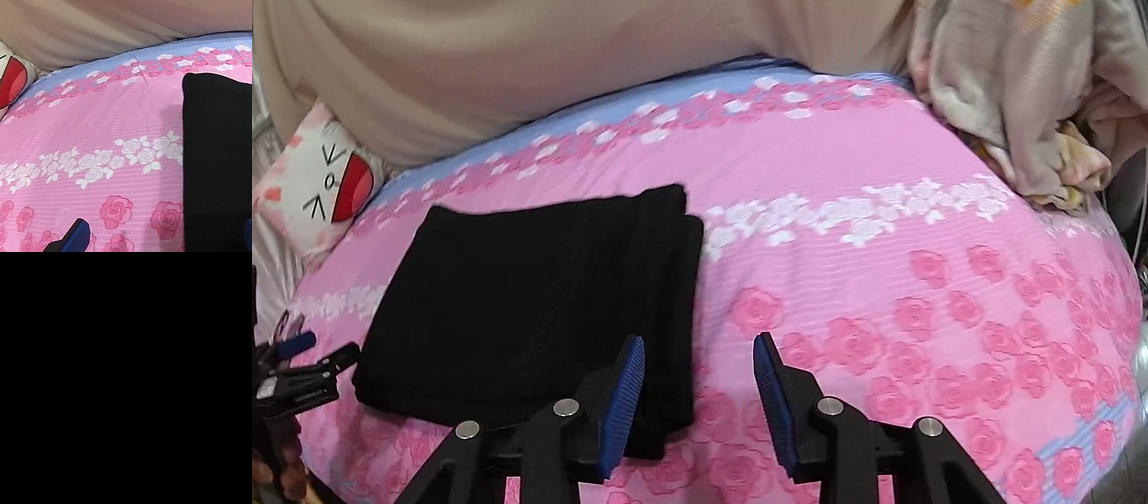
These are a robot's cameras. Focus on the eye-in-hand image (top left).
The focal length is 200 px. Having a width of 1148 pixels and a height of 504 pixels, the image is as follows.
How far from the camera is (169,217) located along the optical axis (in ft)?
0.54

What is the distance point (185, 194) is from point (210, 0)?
0.44 metres

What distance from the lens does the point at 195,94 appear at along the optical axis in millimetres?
223

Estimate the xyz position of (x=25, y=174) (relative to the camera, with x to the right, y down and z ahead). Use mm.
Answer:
(-173, 71, 300)

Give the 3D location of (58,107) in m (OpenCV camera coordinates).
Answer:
(-0.157, -0.048, 0.448)

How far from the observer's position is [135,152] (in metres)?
0.25

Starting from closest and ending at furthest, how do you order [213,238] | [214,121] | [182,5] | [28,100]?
[213,238] → [214,121] → [182,5] → [28,100]

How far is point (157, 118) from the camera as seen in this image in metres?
0.28

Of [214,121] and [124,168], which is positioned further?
[124,168]

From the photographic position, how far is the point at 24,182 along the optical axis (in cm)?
28.6

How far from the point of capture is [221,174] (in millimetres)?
144

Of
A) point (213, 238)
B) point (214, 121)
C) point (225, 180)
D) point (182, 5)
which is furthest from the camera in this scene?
point (182, 5)

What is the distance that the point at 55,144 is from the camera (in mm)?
331

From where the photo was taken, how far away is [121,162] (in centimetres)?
24.2

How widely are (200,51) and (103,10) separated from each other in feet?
0.89

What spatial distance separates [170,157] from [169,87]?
6.43 inches

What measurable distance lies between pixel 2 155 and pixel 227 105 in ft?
1.46

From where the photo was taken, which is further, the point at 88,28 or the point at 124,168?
the point at 88,28

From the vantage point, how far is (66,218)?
0.20 metres

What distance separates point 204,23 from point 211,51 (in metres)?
0.09

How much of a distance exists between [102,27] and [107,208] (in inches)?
18.98

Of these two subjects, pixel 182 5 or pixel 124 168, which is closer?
pixel 124 168

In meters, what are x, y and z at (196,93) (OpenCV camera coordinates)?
(0.081, -0.041, 0.224)
